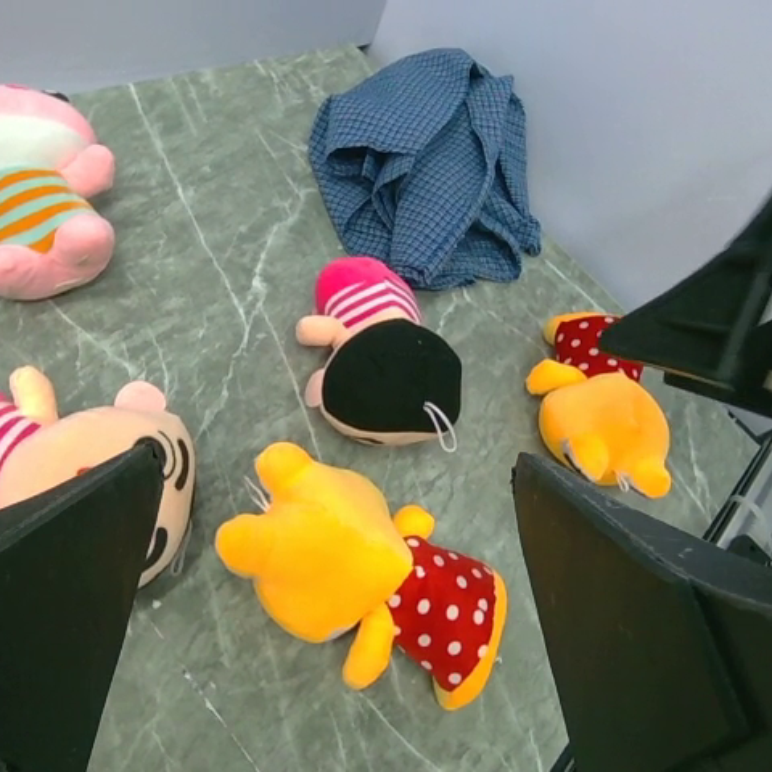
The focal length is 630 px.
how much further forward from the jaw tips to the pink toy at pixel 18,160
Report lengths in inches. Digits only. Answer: 13.0
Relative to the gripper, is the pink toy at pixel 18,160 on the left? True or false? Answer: True.
